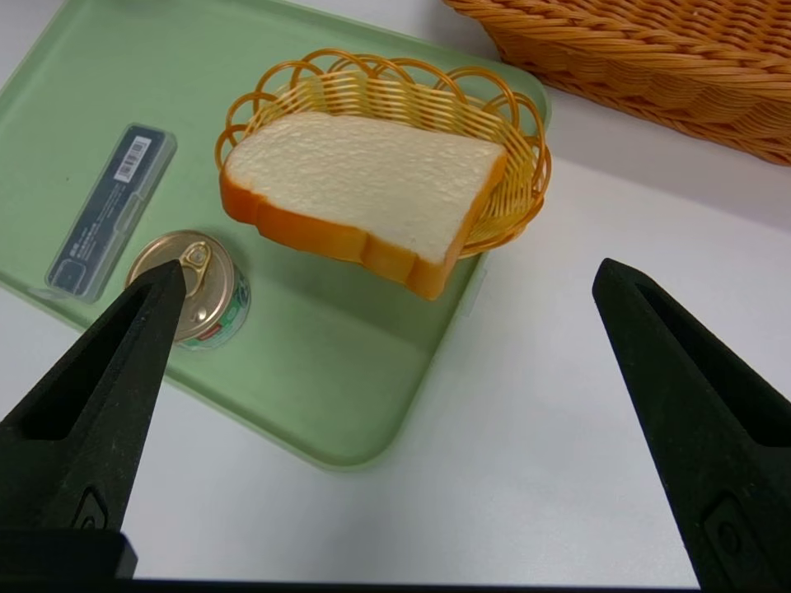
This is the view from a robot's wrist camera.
Question: What is the length of the case at its widest or tallest, whichever is longer? Use a full sentence.
Answer: Based on the photo, the length of the case is estimated at 128 mm.

Question: What width must the gripper clear to close on the case? Use a full sentence.
Answer: The width across the case works out to 37 mm.

Question: Identify whichever of the case and the table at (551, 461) lies farther from the camera. Use a full sentence.
Answer: Of the pair the case and the table, the one farther out is the case.

